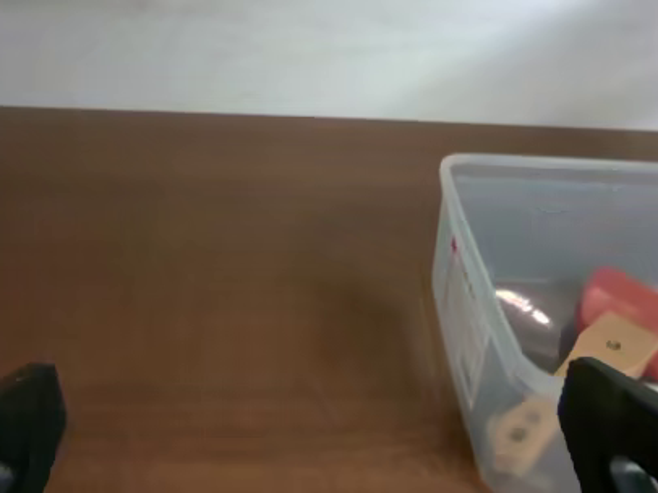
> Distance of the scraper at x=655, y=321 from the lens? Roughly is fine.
roughly 32 cm
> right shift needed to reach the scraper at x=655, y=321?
yes
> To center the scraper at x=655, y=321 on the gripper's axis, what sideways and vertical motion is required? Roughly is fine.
21 cm right, 14 cm down
